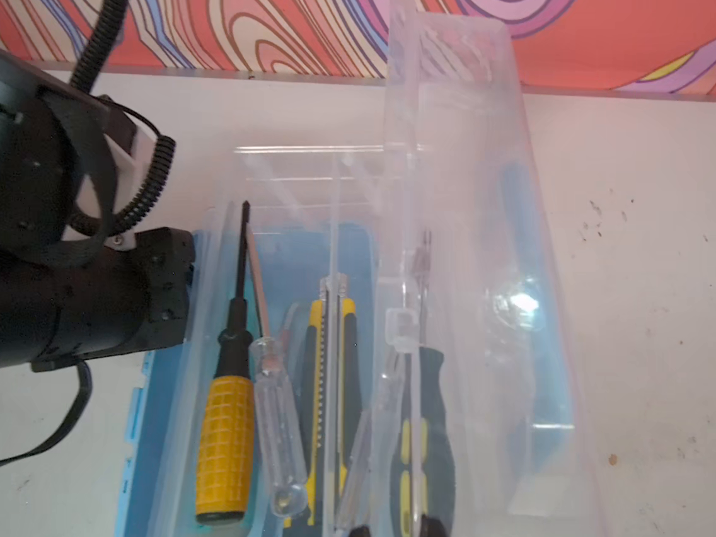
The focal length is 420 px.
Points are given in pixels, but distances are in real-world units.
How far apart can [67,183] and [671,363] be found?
1.342 feet

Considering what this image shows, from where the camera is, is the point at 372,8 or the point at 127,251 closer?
the point at 127,251

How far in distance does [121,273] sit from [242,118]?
32.8cm

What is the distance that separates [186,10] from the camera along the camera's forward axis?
21.53 inches

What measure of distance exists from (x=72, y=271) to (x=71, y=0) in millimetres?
504

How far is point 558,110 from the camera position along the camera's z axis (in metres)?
0.484

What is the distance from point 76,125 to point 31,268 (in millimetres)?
68

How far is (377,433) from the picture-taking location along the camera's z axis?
90 mm

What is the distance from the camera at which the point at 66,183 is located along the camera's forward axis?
17.5cm

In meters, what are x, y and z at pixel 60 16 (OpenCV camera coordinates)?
(-0.365, -0.289, 0.582)

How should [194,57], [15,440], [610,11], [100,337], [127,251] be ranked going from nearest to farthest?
[100,337], [127,251], [15,440], [610,11], [194,57]

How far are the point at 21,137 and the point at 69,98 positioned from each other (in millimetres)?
21

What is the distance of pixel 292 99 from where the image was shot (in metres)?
0.531

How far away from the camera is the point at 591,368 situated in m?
0.326

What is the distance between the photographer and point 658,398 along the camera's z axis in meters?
0.308

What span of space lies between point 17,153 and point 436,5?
0.451m

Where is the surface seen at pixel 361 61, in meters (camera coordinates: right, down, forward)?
(0.007, -0.240, 0.553)

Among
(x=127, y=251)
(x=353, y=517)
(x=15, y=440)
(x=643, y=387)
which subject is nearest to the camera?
(x=353, y=517)

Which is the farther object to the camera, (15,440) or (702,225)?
(702,225)

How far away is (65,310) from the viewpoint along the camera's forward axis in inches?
8.14

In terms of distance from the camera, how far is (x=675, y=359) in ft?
1.058

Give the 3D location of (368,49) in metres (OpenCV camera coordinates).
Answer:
(0.015, -0.248, 0.541)

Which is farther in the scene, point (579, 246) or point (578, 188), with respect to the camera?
point (578, 188)
